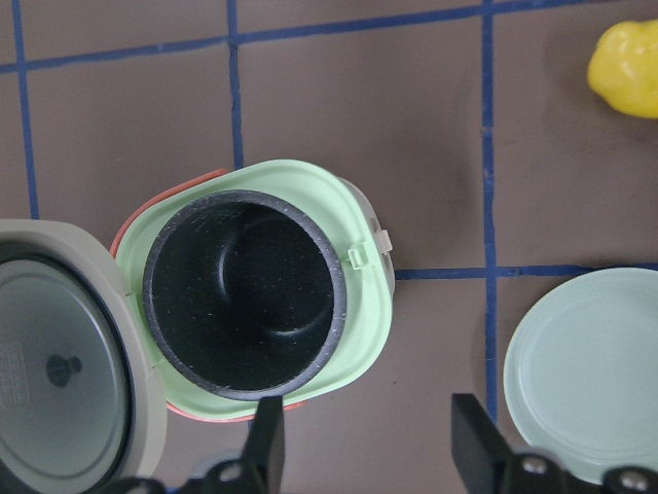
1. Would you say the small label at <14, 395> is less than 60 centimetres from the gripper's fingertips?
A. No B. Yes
B. Yes
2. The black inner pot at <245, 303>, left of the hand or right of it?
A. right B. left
B. left
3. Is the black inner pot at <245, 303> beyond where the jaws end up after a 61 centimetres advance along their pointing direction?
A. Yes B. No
B. No
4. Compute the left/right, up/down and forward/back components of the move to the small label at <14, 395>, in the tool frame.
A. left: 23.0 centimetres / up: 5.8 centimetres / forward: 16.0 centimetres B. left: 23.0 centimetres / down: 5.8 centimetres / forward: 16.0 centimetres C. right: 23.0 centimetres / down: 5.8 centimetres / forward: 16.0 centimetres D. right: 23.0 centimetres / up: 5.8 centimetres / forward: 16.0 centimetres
B. left: 23.0 centimetres / down: 5.8 centimetres / forward: 16.0 centimetres
